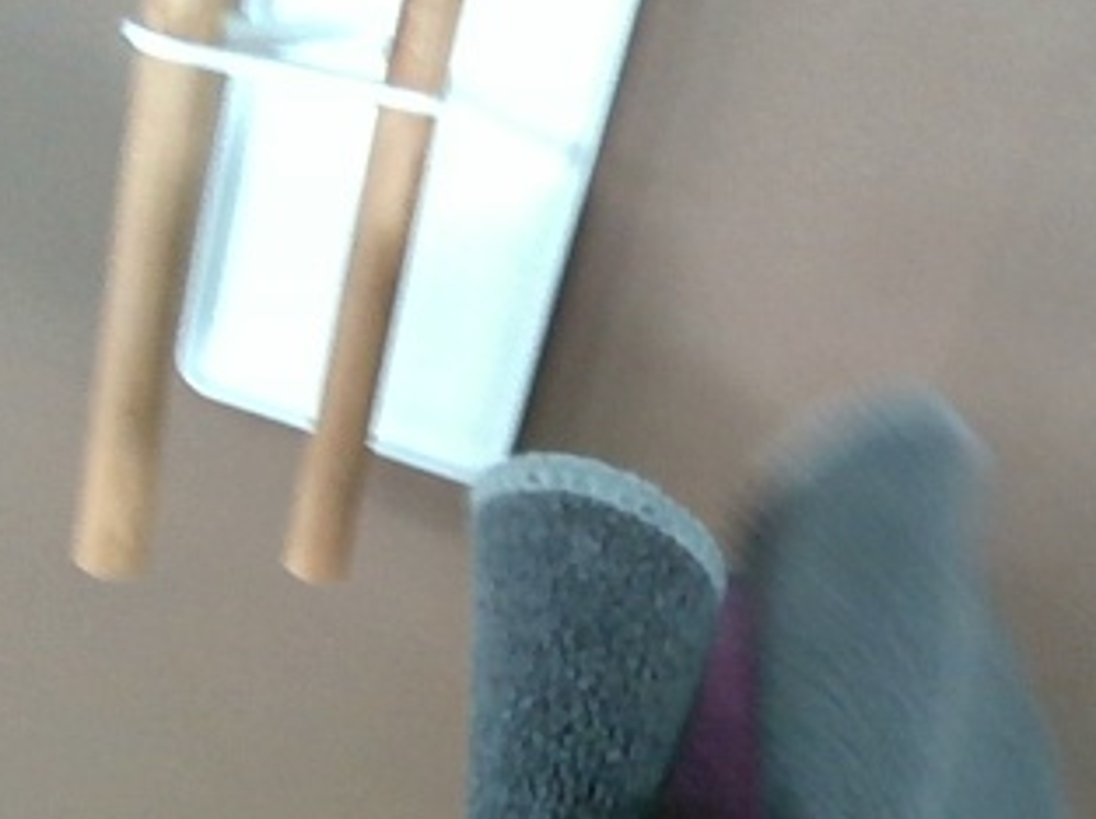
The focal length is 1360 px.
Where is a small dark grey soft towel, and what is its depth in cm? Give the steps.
Pixel: (597, 572)
Edges: (471, 731), (677, 737)
Size in the image = √((677 - 471)² + (737 - 731)²) = 206 px
True size ≈ 3.2 cm
Distance from the camera = focal length × true size / size in the image = 1360 × 3.2 / 206 = 21.1 cm
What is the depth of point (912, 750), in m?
0.235
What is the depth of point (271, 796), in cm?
47.7
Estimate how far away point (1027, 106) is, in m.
0.382
